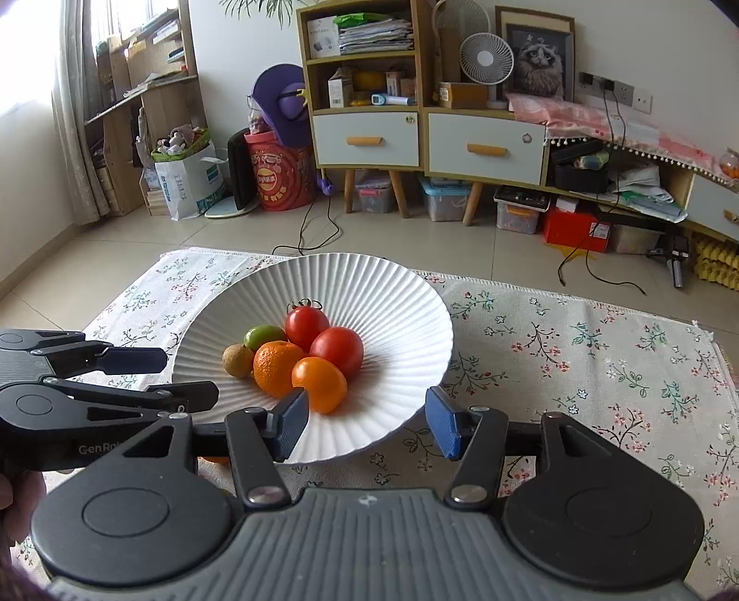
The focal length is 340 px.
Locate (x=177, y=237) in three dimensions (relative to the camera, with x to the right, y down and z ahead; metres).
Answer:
(-0.827, -0.335, 1.317)

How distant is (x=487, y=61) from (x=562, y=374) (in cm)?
103.7

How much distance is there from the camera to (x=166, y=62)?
4.218ft

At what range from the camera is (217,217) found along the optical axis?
138.3 centimetres

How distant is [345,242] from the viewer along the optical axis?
1.105m

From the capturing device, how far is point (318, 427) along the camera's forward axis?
0.662ft

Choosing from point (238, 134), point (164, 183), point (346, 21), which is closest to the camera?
point (346, 21)

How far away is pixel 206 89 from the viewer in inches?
51.53

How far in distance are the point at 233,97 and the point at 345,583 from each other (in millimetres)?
1764

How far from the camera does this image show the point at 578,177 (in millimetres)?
835

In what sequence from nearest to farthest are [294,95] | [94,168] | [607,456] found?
[607,456] → [294,95] → [94,168]

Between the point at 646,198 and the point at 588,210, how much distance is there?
22.0 centimetres

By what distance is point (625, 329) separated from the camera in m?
0.268

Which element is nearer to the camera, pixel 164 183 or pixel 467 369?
pixel 467 369

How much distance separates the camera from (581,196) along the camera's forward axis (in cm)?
86.9

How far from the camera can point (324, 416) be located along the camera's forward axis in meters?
0.214

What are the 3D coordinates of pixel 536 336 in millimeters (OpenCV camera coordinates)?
(151, 20, 280)

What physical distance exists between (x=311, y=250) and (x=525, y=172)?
72.2cm

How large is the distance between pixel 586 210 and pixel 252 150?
124.8cm

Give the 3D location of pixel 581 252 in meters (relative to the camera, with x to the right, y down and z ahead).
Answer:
(0.704, -0.202, 0.959)

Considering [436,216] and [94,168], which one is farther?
[94,168]

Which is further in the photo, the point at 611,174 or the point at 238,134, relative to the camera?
the point at 238,134

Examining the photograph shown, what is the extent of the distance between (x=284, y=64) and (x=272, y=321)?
1221 mm
